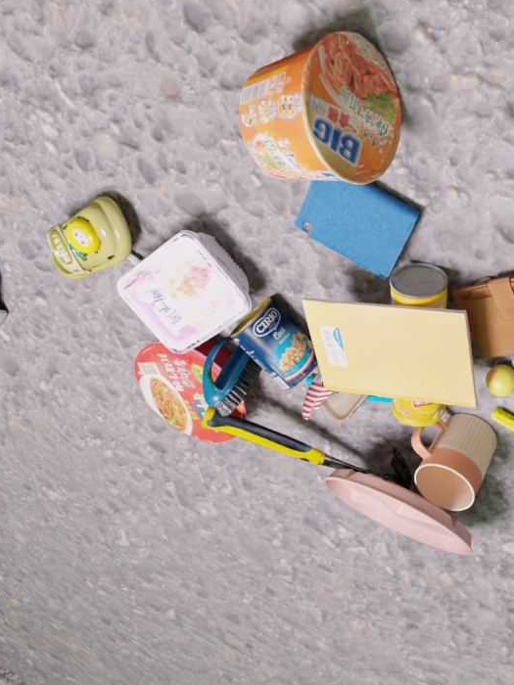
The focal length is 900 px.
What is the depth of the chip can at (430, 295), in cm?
112.5
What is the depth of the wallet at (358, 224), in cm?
106.1
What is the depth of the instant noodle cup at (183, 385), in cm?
135.7
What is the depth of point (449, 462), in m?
1.155
